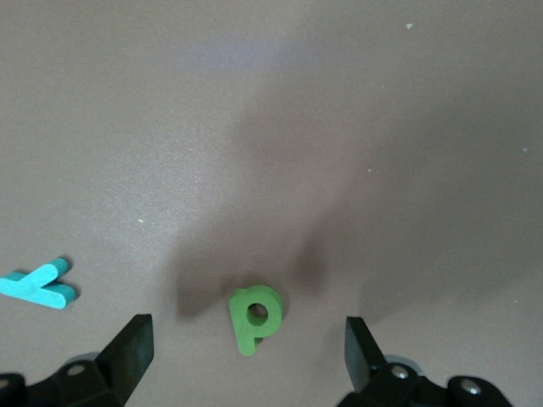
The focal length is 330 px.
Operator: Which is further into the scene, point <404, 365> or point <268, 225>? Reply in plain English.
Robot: Out of point <404, 365> and point <268, 225>, the one further from the camera is point <268, 225>.
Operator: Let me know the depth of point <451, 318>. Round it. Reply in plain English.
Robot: The distance from the camera to point <451, 318> is 16 centimetres.
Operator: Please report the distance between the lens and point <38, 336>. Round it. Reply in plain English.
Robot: Along the camera's viewing axis, point <38, 336> is 17 centimetres out.
